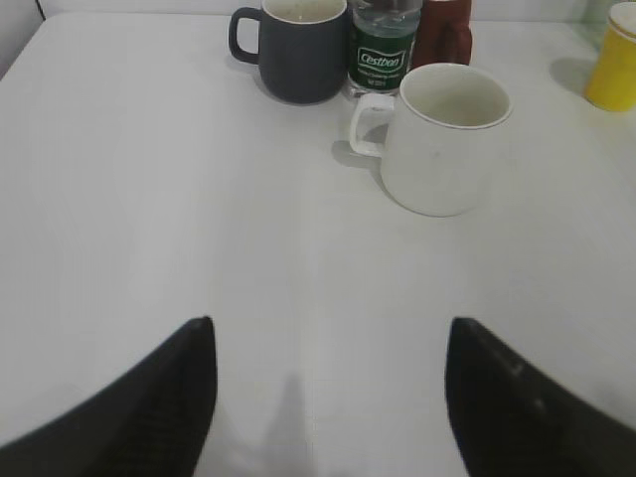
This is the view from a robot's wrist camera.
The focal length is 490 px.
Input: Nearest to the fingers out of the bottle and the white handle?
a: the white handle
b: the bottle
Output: a
